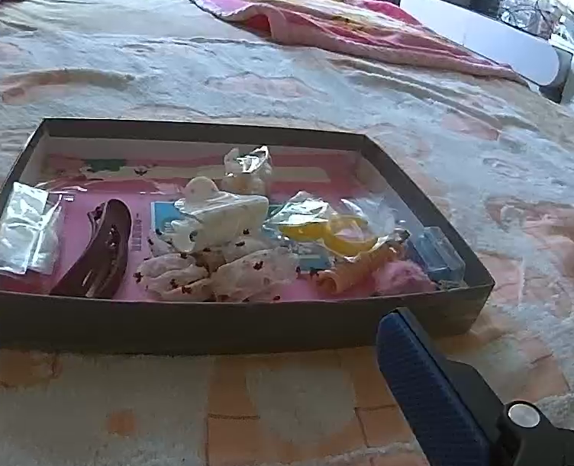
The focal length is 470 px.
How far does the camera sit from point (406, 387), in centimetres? about 10.3 cm
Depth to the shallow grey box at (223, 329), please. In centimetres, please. about 22.8 cm
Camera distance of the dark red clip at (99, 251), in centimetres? about 23.8 cm
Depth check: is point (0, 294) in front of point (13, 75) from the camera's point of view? yes
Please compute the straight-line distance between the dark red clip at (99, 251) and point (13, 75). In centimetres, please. about 42.5 cm
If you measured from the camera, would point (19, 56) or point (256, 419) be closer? point (256, 419)
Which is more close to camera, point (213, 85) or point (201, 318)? point (201, 318)
